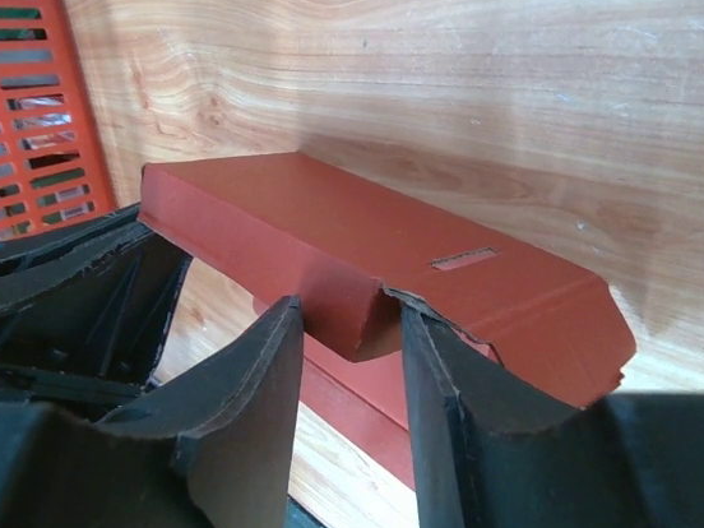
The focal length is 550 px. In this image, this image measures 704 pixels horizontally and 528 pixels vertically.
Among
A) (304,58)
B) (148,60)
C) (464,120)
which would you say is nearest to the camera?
(464,120)

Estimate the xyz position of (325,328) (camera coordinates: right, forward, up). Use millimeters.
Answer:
(-7, 144, -17)

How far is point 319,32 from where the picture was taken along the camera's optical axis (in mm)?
226

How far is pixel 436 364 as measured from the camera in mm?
97

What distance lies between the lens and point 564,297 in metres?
0.148

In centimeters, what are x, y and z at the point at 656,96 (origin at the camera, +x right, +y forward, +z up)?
(8.2, 14.5, 4.5)

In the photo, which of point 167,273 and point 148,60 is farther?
point 148,60

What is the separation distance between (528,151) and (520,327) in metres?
0.072

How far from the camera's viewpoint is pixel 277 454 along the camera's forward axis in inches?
4.03

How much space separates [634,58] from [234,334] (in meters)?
0.303

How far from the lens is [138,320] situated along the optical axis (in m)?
0.222

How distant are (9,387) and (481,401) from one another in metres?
0.155

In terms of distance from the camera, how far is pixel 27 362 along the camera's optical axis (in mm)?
180

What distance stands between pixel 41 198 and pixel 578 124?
1.302 ft

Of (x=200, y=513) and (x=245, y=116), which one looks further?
(x=245, y=116)

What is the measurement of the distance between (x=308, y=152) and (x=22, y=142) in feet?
0.884

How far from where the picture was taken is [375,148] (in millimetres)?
226

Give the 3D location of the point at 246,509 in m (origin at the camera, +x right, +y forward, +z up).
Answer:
(-0.015, 0.078, -0.034)

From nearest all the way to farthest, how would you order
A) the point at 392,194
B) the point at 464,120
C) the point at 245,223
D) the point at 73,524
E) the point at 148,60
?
the point at 73,524, the point at 245,223, the point at 464,120, the point at 392,194, the point at 148,60

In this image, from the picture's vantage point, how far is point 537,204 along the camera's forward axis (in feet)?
0.595

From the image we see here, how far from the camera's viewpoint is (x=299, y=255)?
151mm

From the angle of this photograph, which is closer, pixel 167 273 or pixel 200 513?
pixel 200 513

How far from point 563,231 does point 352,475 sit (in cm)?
21.3
